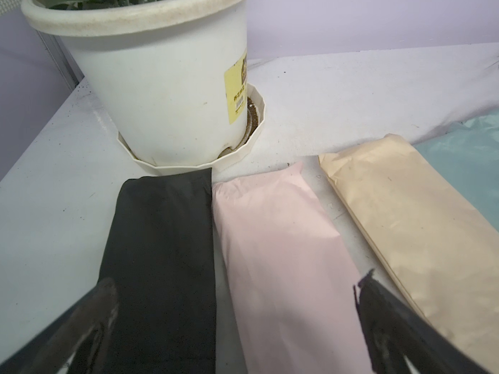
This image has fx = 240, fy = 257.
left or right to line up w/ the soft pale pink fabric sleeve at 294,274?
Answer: Right, as far as I can tell.
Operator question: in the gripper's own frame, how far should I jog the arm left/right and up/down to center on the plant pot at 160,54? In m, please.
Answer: The alignment correction needed for the plant pot at 160,54 in gripper coordinates is 0.048m to the left and 0.074m up.
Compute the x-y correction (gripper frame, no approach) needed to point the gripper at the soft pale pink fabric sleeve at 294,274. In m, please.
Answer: Move the gripper 0.033m to the right and 0.045m down.
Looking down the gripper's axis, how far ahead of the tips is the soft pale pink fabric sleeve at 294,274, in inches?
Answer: 1.7in from the fingertips.
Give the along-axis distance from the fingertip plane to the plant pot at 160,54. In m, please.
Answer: I'd say 0.090m.
